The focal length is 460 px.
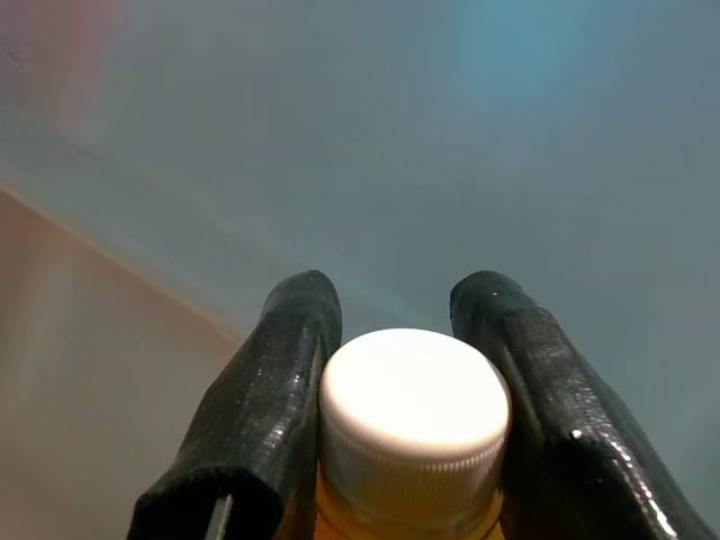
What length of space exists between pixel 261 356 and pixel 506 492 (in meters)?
0.041

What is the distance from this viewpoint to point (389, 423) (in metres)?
0.060

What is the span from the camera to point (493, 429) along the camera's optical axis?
0.060 metres

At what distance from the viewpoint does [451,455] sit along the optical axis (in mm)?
58

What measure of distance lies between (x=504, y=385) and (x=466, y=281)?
35 mm

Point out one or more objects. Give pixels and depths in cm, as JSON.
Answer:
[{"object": "white cap", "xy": [413, 411], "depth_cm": 6.2}]

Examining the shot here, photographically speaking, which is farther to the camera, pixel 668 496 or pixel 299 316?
pixel 299 316

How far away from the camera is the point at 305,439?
6.0 centimetres

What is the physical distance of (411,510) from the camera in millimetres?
60

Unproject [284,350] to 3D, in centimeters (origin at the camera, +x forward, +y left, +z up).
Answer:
(6.7, 1.1, -1.3)

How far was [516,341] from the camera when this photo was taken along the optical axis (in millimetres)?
69

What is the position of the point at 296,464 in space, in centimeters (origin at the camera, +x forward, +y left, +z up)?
(5.6, 0.8, -2.5)

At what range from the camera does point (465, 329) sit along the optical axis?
0.088 m

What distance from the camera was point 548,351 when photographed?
2.59 inches

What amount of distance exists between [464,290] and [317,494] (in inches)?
1.91
